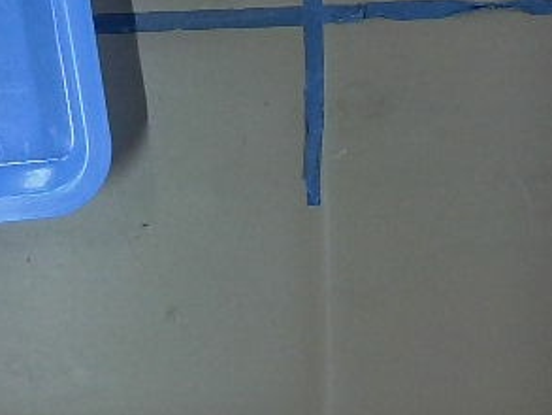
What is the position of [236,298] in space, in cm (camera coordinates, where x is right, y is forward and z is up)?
(-2.2, 48.8, -5.0)

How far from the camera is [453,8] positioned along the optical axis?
44.2cm

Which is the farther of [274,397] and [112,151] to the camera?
[274,397]

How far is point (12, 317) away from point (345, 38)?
23.9 cm

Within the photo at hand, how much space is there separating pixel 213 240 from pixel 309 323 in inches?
2.82

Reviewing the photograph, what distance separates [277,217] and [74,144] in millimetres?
114

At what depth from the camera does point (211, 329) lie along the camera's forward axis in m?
0.494

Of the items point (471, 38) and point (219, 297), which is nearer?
point (471, 38)

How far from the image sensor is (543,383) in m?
0.504

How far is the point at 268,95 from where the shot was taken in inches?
17.90

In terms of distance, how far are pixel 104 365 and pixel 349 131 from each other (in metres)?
0.191

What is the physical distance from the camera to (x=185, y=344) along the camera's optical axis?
496 millimetres

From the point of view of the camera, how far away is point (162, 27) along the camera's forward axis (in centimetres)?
44.4

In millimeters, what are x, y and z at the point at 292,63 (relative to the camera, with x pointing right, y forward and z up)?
(9, 450, 75)

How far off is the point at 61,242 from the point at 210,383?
0.380 feet

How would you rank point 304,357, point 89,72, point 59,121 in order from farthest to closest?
point 304,357 → point 59,121 → point 89,72

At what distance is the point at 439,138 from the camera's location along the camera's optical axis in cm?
46.2

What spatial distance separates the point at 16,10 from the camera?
0.443 meters

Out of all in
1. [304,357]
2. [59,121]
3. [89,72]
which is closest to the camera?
[89,72]

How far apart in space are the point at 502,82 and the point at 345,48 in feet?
0.274

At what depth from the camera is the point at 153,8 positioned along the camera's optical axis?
441 mm

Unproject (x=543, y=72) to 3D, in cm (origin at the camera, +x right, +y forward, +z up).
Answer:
(13.9, 45.2, 7.0)
